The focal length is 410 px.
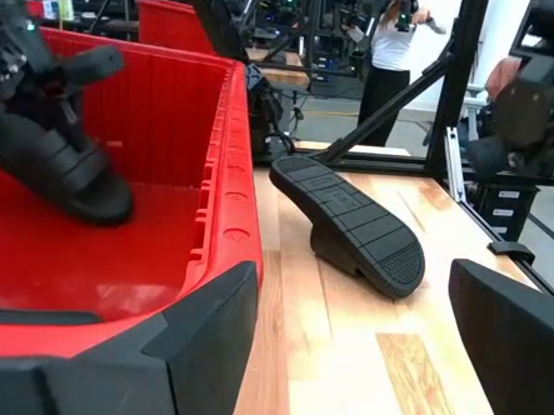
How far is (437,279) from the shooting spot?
48.9 cm

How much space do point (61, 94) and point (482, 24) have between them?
663 mm

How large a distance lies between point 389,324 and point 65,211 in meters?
0.407

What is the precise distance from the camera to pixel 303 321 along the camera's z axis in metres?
0.407

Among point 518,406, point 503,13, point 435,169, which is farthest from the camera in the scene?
point 503,13

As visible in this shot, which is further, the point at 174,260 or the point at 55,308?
the point at 174,260

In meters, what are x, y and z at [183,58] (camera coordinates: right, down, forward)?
(-0.127, -0.206, 0.573)

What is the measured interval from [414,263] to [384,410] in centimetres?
18.8

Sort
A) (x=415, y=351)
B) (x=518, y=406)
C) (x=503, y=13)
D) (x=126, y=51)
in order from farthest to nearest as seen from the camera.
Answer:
(x=503, y=13) > (x=126, y=51) > (x=415, y=351) > (x=518, y=406)

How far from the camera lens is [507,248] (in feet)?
1.815

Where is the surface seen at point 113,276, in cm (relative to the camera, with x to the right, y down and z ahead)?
(-16.9, 7.2, 43.9)

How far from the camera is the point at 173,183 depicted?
2.115 ft

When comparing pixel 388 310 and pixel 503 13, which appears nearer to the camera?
pixel 388 310

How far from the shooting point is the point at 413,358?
14.55 inches

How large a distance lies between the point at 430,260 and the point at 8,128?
524 millimetres

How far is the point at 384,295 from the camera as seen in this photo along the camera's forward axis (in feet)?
1.484

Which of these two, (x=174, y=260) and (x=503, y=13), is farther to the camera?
(x=503, y=13)

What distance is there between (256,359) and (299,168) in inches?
10.83

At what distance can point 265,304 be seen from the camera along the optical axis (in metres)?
0.429

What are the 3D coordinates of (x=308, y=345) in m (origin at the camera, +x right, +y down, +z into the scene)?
(0.030, 0.130, 0.379)

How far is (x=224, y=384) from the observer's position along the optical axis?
8.2 centimetres

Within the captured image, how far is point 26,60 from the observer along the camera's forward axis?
43.7 cm
